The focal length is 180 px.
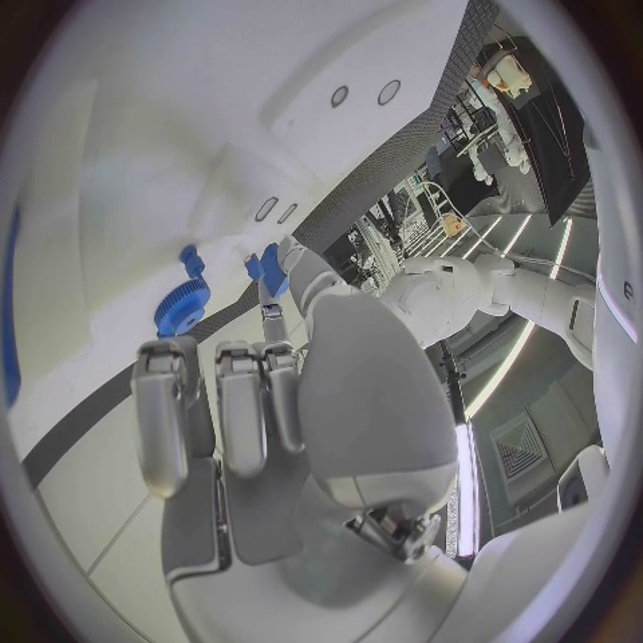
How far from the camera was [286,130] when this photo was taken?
0.08m

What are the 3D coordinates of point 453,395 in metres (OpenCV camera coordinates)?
(0.512, 0.223, 0.537)

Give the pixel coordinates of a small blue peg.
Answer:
(273, 268)

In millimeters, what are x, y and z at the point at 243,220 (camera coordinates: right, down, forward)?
(-58, -64, 129)

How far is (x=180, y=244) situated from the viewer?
95 mm

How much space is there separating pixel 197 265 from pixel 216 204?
0.04 metres

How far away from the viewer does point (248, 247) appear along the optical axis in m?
0.18

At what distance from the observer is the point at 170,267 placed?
4.00 inches

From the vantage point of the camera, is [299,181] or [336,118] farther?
[299,181]

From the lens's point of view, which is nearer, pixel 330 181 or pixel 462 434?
pixel 330 181

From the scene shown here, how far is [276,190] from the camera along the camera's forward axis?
12.7 cm

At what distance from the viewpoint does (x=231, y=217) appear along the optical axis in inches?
4.51

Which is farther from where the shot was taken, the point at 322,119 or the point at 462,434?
the point at 462,434

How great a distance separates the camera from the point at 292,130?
8.2 centimetres

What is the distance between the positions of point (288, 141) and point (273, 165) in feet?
0.06

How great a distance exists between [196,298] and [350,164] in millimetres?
188

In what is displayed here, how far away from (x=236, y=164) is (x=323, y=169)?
0.09 meters

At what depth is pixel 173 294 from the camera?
0.414 ft
